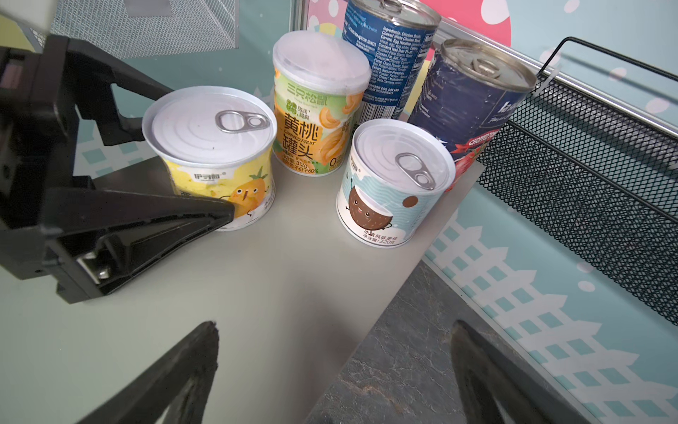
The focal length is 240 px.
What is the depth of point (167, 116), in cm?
14.4
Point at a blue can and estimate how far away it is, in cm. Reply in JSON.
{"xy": [476, 83], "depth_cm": 16.4}
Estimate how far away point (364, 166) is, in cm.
15.2
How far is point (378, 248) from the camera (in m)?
0.190
